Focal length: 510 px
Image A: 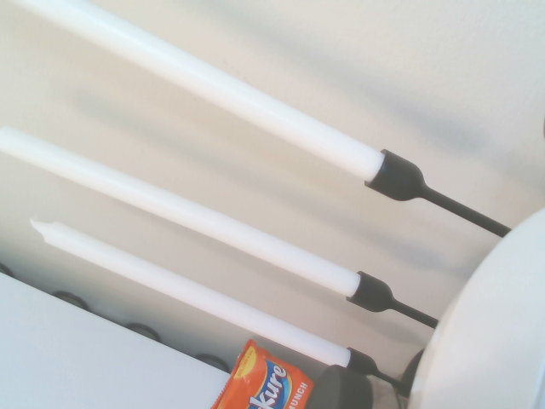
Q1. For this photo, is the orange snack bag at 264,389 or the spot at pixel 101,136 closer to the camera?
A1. The spot at pixel 101,136

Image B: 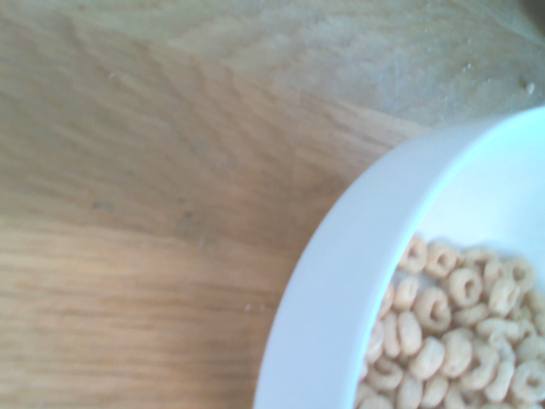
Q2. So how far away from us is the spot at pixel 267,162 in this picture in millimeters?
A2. 160 millimeters

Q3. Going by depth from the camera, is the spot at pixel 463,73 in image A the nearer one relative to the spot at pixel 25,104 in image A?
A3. Yes

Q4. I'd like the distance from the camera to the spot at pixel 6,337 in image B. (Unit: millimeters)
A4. 128 millimeters

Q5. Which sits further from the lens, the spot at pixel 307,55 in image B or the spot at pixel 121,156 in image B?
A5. The spot at pixel 307,55 in image B

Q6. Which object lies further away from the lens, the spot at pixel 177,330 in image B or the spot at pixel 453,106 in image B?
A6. The spot at pixel 453,106 in image B

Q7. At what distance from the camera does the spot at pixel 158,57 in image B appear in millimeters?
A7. 143 millimeters

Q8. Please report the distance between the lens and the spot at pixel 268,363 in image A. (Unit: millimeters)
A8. 620 millimeters

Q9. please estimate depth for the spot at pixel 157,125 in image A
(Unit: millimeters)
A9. 463 millimeters

